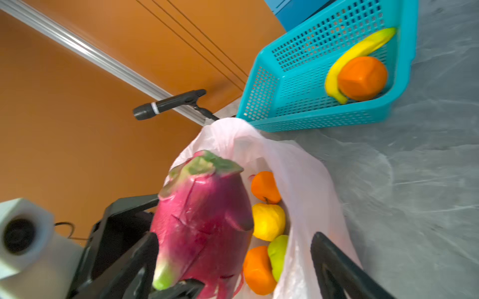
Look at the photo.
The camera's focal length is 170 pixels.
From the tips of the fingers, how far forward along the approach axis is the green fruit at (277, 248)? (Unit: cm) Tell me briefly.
The green fruit at (277, 248): 12 cm.
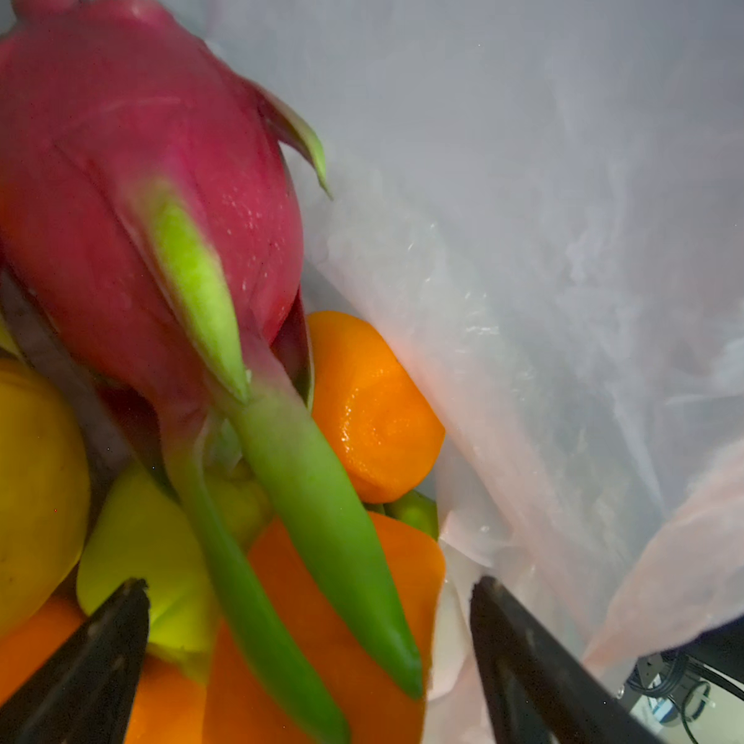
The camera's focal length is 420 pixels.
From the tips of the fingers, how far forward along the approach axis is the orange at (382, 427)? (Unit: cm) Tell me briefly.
The orange at (382, 427): 6 cm.
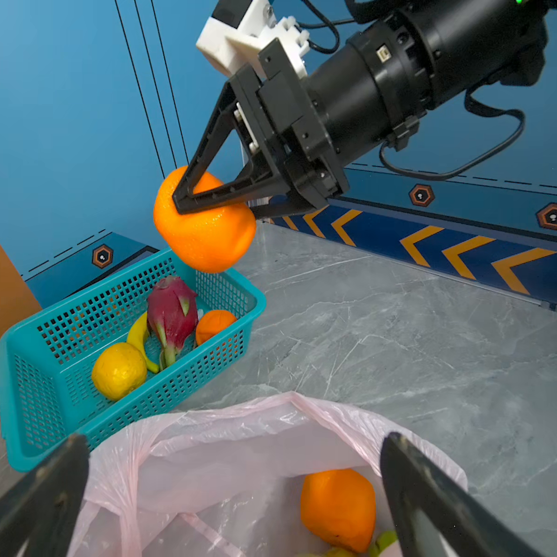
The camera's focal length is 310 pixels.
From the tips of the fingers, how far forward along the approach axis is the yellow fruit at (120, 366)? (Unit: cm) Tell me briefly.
The yellow fruit at (120, 366): 28 cm.
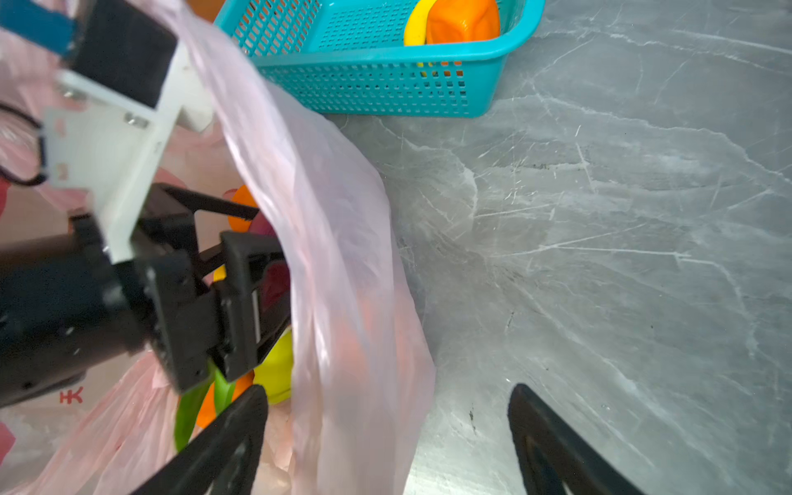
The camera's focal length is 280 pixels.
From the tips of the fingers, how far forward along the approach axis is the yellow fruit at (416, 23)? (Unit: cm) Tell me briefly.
The yellow fruit at (416, 23): 33 cm.
